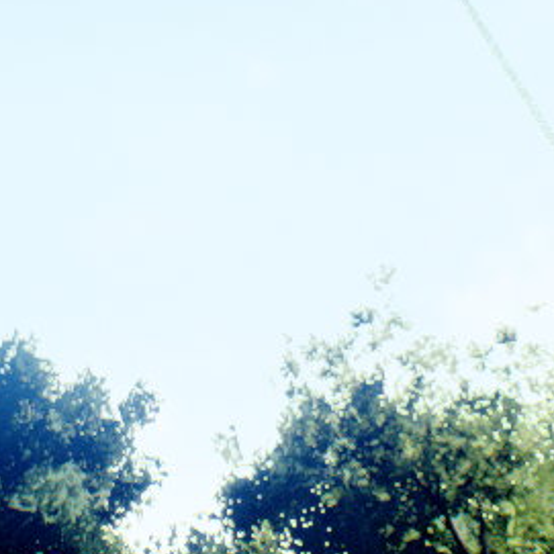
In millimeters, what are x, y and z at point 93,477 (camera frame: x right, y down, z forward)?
(-15869, 16230, 57335)

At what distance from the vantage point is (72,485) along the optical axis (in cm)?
5275

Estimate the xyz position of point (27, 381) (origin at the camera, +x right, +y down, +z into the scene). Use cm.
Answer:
(-2350, 950, 6097)

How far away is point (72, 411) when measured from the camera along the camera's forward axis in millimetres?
63472

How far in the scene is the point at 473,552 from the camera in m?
45.9

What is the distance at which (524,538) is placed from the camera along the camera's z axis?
1738 inches

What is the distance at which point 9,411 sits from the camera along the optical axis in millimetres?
60387

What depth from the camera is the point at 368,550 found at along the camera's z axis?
8264 cm

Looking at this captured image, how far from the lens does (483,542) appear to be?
4190 cm

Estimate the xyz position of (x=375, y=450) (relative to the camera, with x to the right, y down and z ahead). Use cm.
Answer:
(485, 907, 4067)

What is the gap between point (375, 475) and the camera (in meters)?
43.2

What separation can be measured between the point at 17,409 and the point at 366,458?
3462 centimetres

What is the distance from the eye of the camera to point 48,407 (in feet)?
194
